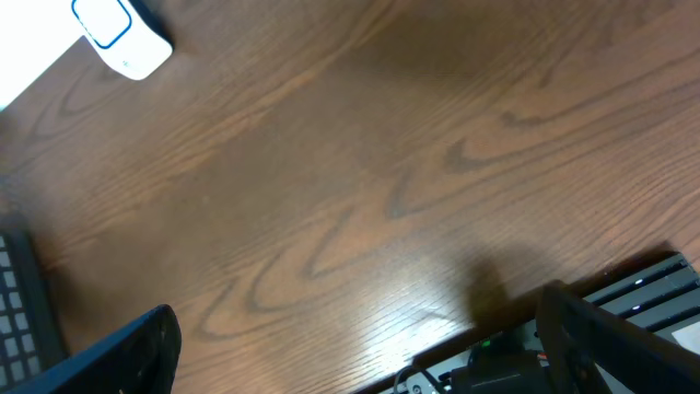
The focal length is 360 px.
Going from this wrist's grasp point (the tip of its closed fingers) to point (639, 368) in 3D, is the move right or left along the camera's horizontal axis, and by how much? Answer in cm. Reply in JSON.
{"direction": "right", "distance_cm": 5.1}

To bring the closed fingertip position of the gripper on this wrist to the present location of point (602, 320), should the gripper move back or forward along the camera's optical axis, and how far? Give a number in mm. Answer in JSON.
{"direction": "back", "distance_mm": 24}

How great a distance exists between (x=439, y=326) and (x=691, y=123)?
0.333 metres

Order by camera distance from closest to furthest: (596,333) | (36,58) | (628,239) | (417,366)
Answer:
1. (596,333)
2. (628,239)
3. (417,366)
4. (36,58)

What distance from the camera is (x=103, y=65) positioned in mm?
609

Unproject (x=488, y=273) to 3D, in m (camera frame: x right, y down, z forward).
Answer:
(0.161, 0.088, 0.401)

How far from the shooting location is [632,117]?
0.368 metres

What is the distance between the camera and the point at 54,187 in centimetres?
62.4

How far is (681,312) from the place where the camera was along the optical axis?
33.2 cm

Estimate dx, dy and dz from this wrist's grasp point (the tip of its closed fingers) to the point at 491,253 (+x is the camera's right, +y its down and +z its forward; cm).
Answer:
(16.5, 3.1, 30.7)

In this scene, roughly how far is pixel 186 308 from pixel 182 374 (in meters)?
0.097

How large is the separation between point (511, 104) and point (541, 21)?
0.100 metres

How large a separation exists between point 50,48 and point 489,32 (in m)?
0.727

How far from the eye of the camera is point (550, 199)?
0.386 m

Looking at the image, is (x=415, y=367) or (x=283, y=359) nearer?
(x=415, y=367)

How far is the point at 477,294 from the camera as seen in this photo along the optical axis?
40.3 centimetres

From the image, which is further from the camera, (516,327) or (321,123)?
(321,123)

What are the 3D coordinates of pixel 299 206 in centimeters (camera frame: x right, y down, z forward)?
(-6.4, 1.5, 47.8)

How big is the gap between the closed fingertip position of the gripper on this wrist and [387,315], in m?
0.359

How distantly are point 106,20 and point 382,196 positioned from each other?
0.474m

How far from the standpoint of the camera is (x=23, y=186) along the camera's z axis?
64.9 centimetres

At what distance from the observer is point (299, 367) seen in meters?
0.463

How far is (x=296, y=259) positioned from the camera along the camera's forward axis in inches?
18.66

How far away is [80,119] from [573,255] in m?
0.774

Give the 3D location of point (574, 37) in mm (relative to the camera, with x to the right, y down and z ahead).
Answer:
(253, -175, 390)

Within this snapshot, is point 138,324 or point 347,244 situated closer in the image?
point 138,324

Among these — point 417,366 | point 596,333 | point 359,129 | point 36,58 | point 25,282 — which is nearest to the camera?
point 596,333
